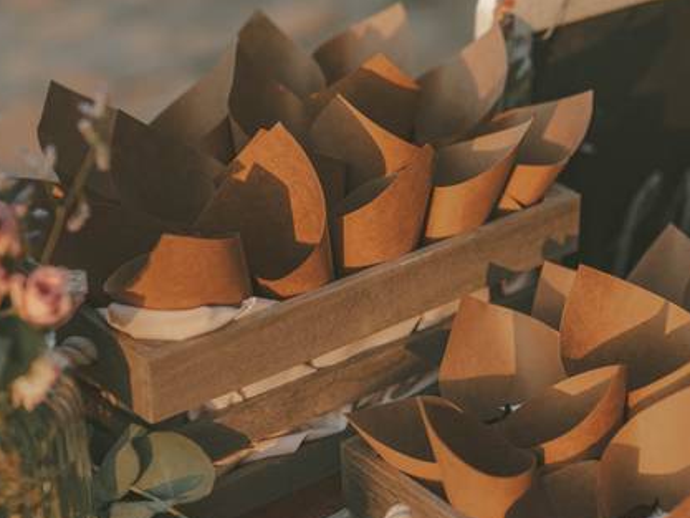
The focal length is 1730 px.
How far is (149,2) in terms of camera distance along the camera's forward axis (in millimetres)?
3525

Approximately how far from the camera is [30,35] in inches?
136

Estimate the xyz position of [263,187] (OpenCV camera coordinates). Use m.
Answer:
(-0.05, -0.04, 1.02)

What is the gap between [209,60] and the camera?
3.28 meters

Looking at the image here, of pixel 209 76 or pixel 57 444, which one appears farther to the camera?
pixel 209 76

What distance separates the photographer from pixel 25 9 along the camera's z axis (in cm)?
355

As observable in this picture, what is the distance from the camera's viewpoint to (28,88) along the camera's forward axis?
3245 mm

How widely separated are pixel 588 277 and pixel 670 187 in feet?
1.40

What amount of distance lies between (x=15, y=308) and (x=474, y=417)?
0.26 metres

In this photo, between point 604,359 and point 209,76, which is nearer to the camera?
point 604,359

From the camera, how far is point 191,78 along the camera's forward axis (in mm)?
3221

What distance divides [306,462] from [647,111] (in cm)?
42

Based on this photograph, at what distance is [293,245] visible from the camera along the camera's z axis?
103 centimetres

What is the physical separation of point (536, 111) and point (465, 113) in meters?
0.05

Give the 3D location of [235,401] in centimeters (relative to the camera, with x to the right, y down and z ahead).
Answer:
(-6, 8, 103)

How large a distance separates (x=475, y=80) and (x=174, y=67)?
219 cm

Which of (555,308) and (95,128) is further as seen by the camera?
(555,308)

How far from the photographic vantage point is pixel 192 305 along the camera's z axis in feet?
3.26

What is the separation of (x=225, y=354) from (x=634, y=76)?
1.50ft

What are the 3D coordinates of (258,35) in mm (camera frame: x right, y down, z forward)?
(-57, -149, 1171)

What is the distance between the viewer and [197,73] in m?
3.26
